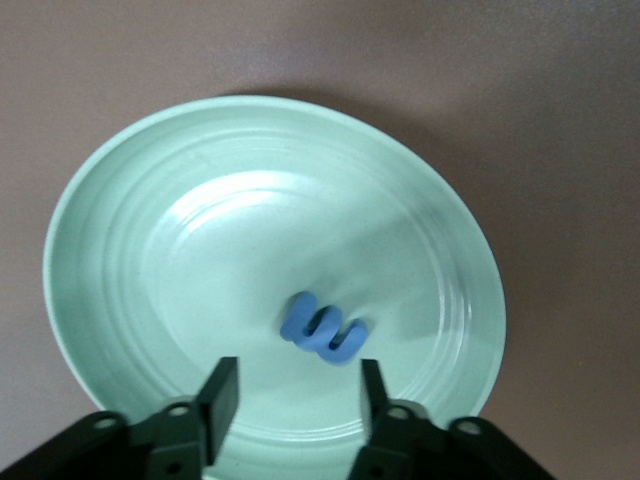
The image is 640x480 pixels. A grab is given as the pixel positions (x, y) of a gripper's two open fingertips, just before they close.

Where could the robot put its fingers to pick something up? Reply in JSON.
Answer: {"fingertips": [[259, 291], [386, 363]]}

